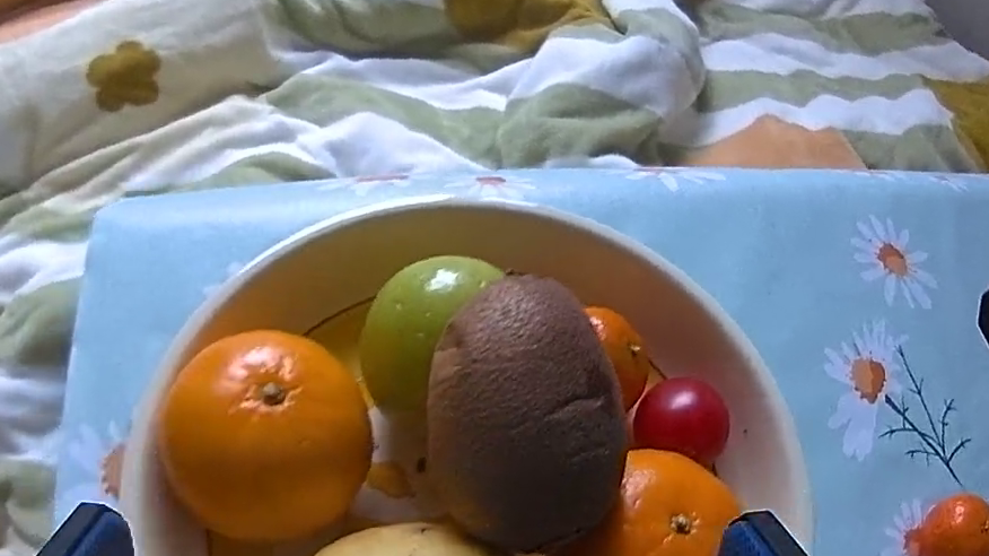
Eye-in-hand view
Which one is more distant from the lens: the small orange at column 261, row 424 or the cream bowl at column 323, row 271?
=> The cream bowl is farther.
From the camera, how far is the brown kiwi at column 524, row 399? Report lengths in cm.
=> Close to 15 centimetres.
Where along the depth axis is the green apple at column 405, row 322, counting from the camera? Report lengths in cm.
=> About 19 centimetres from the camera.
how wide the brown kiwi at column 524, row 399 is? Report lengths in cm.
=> Approximately 5 centimetres.
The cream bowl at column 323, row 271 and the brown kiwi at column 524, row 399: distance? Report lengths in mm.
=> Looks like 99 millimetres.
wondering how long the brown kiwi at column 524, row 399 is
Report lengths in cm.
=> Probably 6 centimetres.
